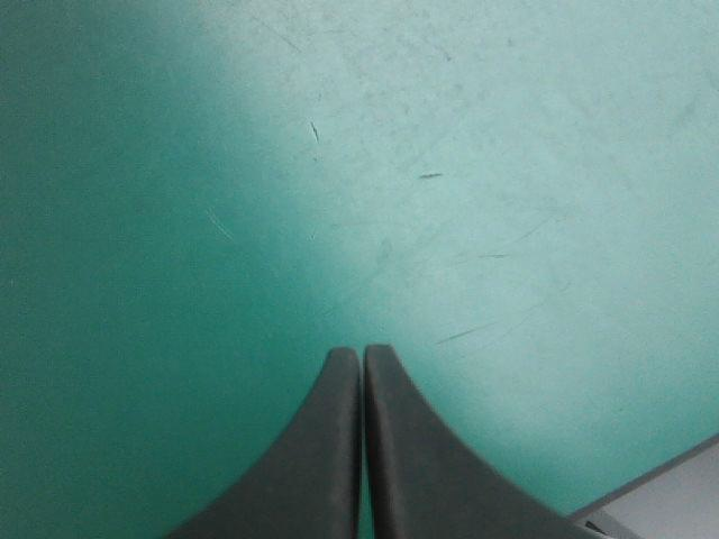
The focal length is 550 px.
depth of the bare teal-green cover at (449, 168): 215 millimetres
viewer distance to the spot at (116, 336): 214 millimetres
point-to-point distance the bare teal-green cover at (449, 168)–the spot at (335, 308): 70 millimetres
